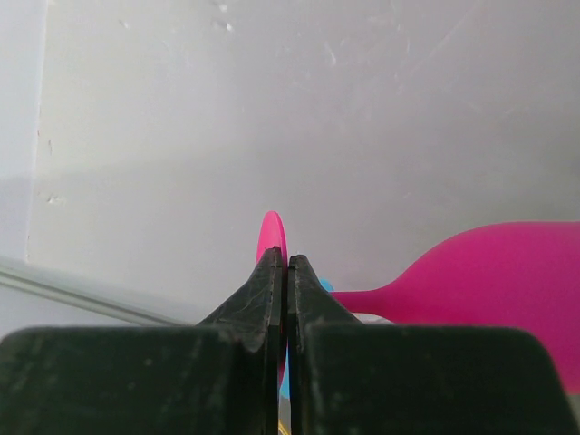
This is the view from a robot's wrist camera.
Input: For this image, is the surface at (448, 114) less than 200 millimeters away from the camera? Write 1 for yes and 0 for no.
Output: 0
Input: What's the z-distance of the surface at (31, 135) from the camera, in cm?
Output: 43.1 centimeters
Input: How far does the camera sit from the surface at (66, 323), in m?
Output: 0.799 meters
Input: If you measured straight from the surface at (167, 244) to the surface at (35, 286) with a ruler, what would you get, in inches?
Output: 15.2 inches
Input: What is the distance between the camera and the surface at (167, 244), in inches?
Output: 23.4 inches
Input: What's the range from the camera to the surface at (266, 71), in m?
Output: 0.316 meters
